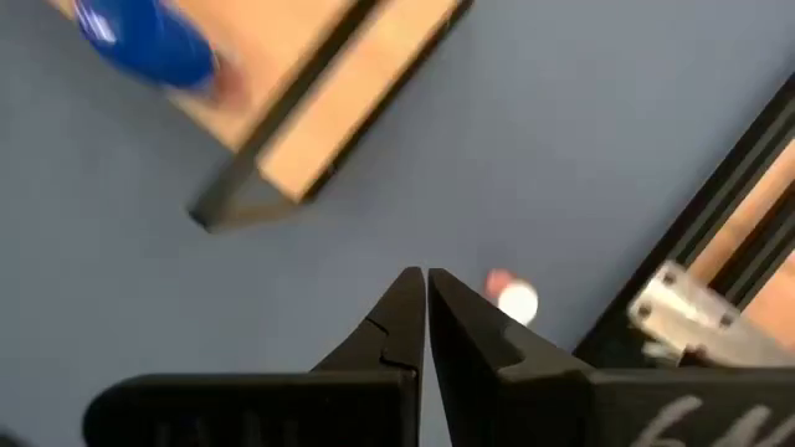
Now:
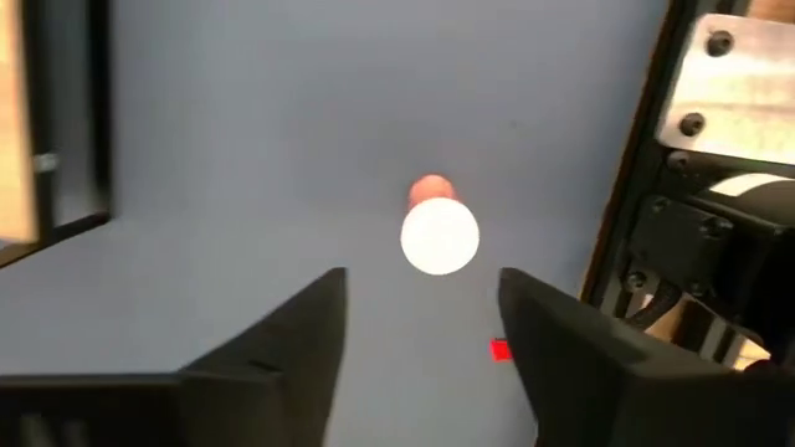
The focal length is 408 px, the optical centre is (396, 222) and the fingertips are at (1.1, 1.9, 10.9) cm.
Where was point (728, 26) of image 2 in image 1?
[676, 273]
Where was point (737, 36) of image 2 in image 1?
[678, 279]
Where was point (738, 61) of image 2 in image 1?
[675, 291]
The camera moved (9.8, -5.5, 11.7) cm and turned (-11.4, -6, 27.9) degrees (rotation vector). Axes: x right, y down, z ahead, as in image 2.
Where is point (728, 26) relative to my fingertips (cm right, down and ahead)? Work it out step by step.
Same point in image 1: (676, 273)
Lens distortion: small
With the camera's turn undone = (676, 273) rotated by (11.4, 6, -27.9) degrees = (722, 32)
Disparity in x = 722 - 728 = -6 px, too small to triangulate
Depth by eye ≈ 14.6 cm
Right of the camera ≈ 12.1 cm
Down from the camera ≈ -7.1 cm
From the fingertips = (right, down, depth) - fingertips = (12.1, -7.1, 14.6) - (1.1, 1.9, 10.9) = (11.0, -9.0, 3.7) cm
Between the fingers? no
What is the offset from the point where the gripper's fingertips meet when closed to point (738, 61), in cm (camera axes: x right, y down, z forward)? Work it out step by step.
Same point in image 1: (675, 291)
Lens distortion: small, but the parallax is too slight for a reliable depth
Depth by eye ≈ 14.9 cm
Right of the camera ≈ 12.7 cm
Down from the camera ≈ -6.0 cm
From the fingertips = (right, down, depth) - fingertips = (12.7, -6.0, 14.9) - (1.1, 1.9, 10.9) = (11.6, -7.9, 4.0) cm
Between the fingers? no
